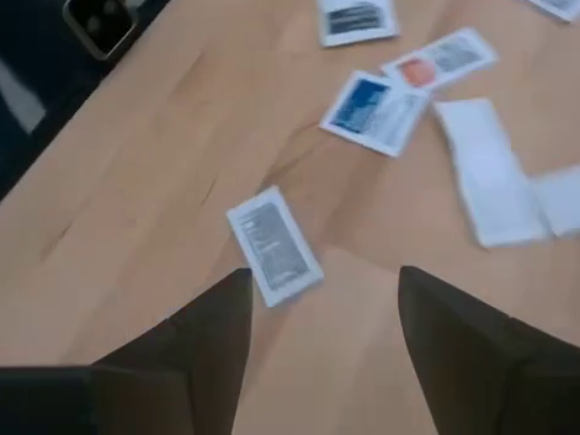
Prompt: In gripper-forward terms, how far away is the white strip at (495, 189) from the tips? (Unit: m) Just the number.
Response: 0.105

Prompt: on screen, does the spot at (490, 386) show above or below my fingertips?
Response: below

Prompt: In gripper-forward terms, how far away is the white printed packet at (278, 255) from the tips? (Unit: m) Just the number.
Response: 0.095

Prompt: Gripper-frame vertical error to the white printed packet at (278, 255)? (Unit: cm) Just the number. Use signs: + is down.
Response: 3.9

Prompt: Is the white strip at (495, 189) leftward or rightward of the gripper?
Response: right

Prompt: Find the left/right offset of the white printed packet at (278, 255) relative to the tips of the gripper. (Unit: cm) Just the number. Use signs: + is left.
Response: 1.7

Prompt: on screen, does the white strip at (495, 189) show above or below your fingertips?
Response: above

